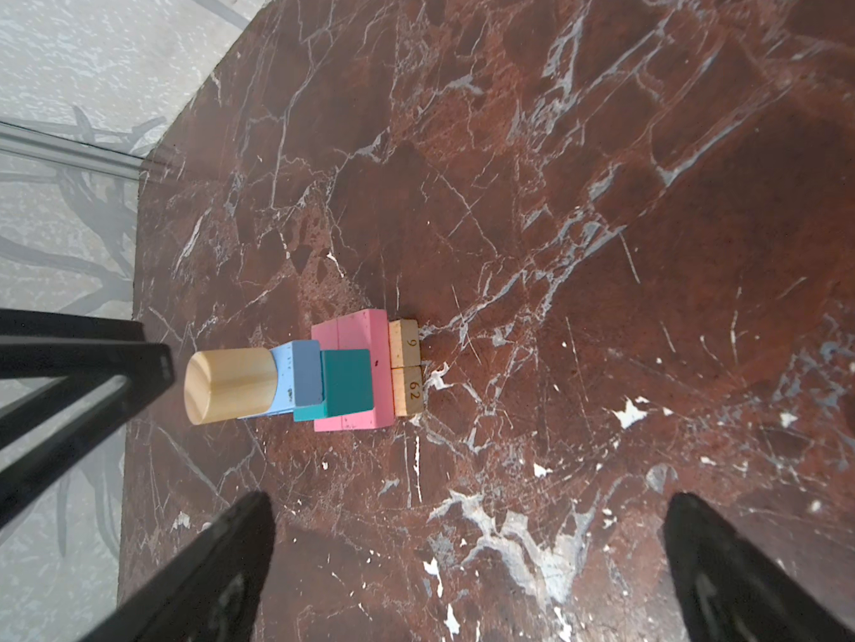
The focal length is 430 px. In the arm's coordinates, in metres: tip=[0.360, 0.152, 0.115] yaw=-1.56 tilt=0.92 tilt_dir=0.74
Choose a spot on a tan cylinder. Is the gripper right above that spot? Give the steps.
Tan cylinder: at (232, 377)
Spot straight below the gripper: (630, 436)
Gap right in the picture ≈ -0.139 m
Gap up in the picture ≈ 0.021 m
Picture right, in the arm's axes = (cos(yaw), sin(yaw)) = (cos(-1.56), sin(-1.56)) = (0.011, -1.000)
Picture up, in the arm's axes = (-sin(yaw), cos(yaw)) = (1.000, 0.011)
Move = gap right × picture right + gap up × picture up = -0.139 × (0.011, -1.000) + 0.021 × (1.000, 0.011) = (0.019, 0.139) m
Goal = tip + move = (0.360, 0.152) + (0.019, 0.139) = (0.379, 0.291) m
Length of the move = √(0.019² + 0.139²) = 0.140 m
Lined up (within 0.02 m)? 0.140 ≥ 0.02, so no
